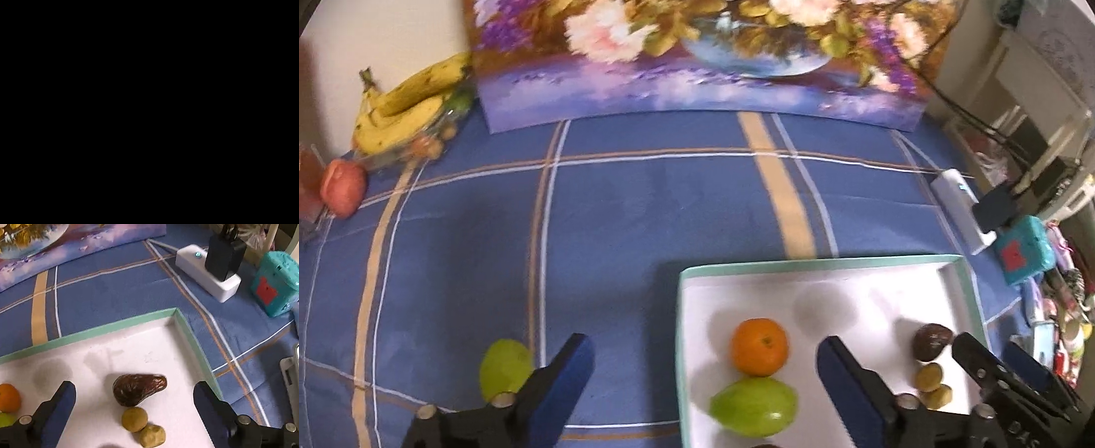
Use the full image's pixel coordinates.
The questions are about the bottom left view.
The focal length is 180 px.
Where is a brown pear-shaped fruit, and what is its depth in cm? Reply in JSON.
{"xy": [139, 389], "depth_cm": 16.4}
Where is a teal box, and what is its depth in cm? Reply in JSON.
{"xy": [280, 284], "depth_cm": 18.2}
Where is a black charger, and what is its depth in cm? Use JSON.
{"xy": [216, 266], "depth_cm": 22.1}
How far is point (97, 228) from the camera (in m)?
0.299
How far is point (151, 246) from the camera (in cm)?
33.2
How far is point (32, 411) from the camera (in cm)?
18.1
